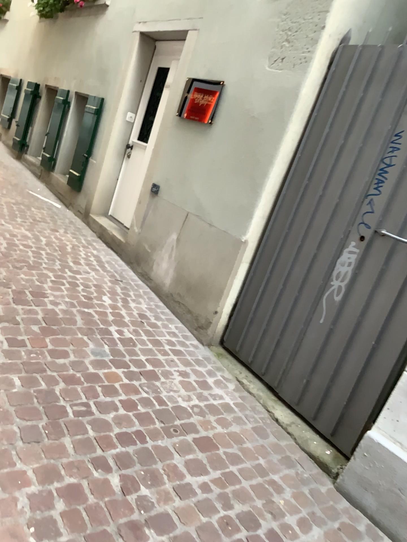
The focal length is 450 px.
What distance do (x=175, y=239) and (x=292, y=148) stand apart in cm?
115

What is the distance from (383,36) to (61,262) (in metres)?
2.77

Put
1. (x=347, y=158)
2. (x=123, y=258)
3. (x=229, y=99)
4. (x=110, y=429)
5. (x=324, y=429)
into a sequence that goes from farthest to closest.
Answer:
(x=123, y=258), (x=229, y=99), (x=347, y=158), (x=324, y=429), (x=110, y=429)

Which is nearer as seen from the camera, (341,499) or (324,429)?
(341,499)

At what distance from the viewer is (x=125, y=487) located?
1.66 metres

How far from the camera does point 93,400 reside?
207 cm

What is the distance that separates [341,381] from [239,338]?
2.64 ft

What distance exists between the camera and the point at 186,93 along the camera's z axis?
3611mm

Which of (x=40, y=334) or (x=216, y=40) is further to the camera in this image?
(x=216, y=40)

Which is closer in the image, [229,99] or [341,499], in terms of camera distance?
[341,499]

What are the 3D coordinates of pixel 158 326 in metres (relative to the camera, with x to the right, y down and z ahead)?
(-0.30, 0.42, 3.13)

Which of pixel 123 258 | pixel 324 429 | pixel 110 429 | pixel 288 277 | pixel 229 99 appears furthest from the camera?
pixel 123 258

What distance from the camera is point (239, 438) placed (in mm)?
2211

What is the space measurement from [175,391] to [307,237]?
1.16m

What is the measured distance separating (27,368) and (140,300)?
136 centimetres

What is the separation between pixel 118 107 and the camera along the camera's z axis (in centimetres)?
467

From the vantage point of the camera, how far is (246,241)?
9.55ft

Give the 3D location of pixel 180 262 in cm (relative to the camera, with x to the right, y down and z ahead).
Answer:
(-17, -2, 343)

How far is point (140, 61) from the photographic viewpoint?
15.0ft

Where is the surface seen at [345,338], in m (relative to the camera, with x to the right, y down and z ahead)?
(0.74, 0.38, 2.35)

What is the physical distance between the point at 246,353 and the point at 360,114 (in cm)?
158

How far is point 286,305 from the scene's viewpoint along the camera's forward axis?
2709 millimetres

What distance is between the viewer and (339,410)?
2295 millimetres
